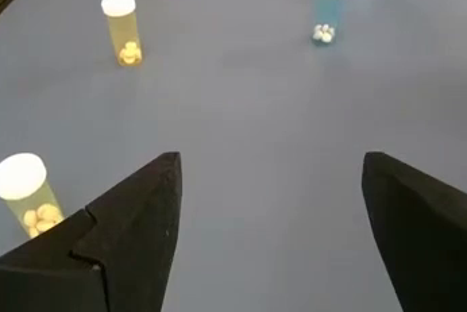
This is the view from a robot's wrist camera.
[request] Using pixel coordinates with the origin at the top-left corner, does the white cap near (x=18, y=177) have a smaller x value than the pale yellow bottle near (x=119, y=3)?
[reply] yes
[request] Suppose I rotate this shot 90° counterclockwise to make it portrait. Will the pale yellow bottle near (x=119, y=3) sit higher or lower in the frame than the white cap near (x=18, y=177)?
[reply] higher
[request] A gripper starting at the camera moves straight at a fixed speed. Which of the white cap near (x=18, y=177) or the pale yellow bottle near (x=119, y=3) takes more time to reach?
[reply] the pale yellow bottle
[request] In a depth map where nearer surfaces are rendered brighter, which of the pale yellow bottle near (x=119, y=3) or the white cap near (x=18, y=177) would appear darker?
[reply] the pale yellow bottle
